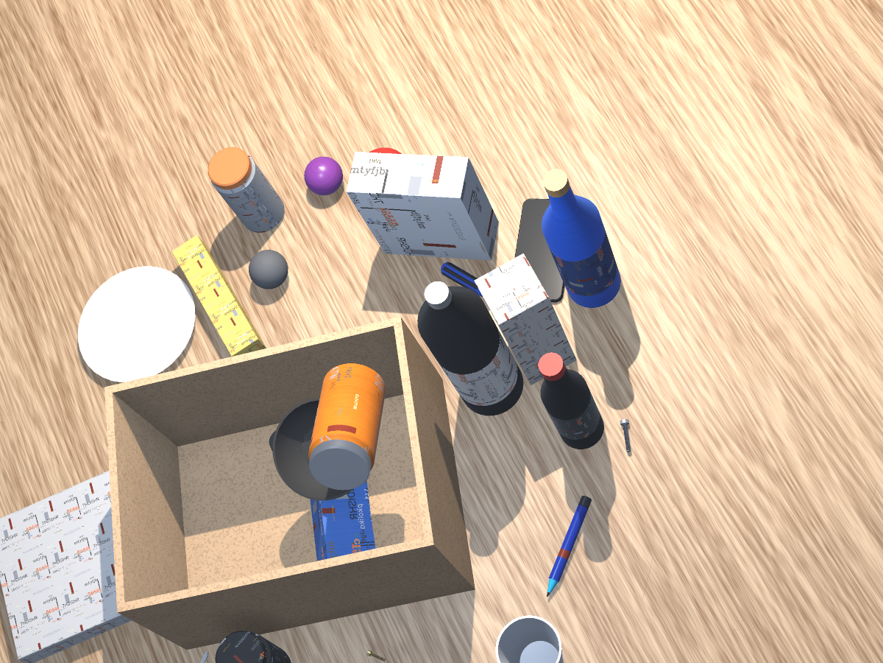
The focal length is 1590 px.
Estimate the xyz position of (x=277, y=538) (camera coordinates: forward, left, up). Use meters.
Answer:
(2.153, 0.221, -0.280)

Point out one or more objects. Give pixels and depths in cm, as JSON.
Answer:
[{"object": "bolt", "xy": [627, 441], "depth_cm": 208.1}, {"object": "bottle", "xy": [569, 404], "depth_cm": 196.5}]

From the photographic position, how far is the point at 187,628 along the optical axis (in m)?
2.04

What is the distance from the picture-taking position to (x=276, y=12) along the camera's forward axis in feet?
8.21

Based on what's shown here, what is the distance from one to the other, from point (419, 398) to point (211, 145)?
2.179ft

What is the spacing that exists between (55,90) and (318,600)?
1.02 m

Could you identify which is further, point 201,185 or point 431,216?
point 201,185

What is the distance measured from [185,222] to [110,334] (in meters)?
0.20

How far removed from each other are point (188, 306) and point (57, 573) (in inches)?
16.66

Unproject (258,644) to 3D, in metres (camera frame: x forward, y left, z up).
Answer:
(1.988, 0.228, -0.391)

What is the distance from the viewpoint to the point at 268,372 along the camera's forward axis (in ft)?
6.77

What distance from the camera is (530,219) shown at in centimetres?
224.2

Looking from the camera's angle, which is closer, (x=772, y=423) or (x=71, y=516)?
(x=772, y=423)

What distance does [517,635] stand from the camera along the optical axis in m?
1.98

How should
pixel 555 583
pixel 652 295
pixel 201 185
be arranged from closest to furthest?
pixel 555 583 → pixel 652 295 → pixel 201 185

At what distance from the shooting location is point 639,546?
79.97 inches

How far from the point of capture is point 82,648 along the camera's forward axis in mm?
2163

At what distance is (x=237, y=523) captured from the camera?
217.6 cm
